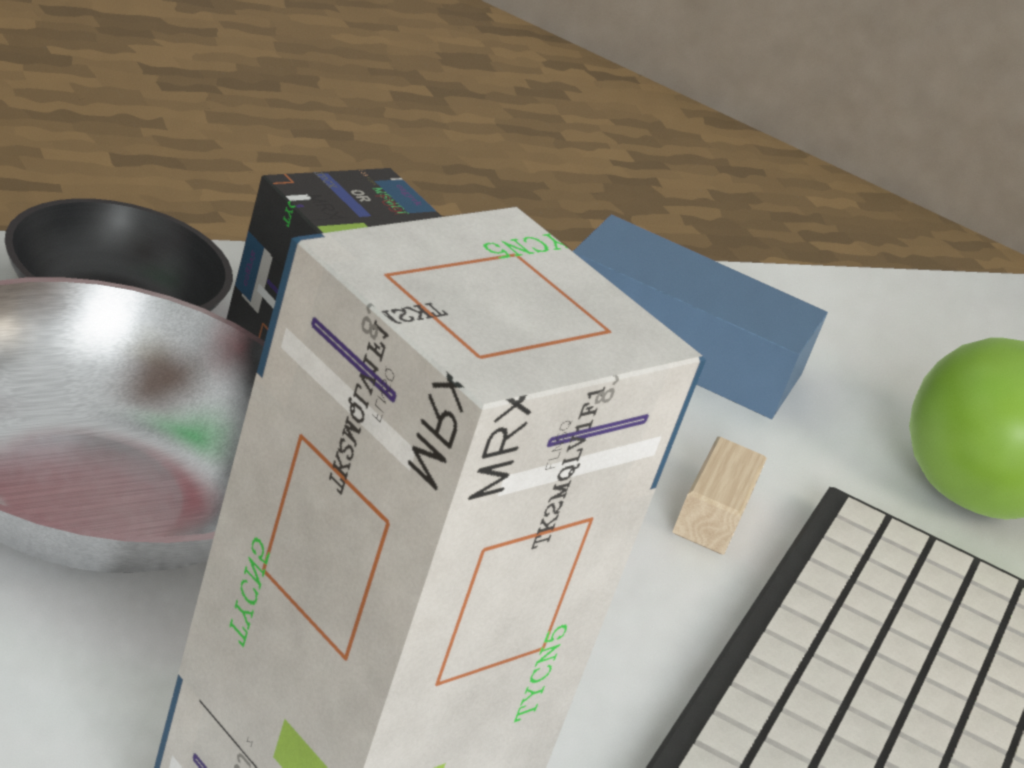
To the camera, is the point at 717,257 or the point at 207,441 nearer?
the point at 207,441

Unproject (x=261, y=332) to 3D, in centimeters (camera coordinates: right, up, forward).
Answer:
(-9.7, 2.0, 78.6)

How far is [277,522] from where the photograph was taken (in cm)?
49.3

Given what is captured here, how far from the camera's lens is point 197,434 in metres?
0.74

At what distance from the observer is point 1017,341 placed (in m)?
0.86

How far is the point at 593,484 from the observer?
0.48m

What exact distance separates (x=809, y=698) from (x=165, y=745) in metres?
0.24

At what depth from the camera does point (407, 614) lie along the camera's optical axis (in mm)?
461

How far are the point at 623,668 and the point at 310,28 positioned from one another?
251.1 cm

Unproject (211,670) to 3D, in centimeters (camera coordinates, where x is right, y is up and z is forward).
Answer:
(-7.7, -7.4, 52.5)

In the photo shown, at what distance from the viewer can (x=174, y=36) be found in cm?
294.5

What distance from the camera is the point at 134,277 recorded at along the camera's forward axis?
2.713ft

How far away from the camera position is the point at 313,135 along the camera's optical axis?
280.0cm

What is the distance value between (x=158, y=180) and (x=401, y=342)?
217.1 cm

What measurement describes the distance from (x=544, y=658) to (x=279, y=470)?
0.270 ft

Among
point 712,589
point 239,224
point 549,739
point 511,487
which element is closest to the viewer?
point 511,487

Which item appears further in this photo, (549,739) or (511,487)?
(549,739)
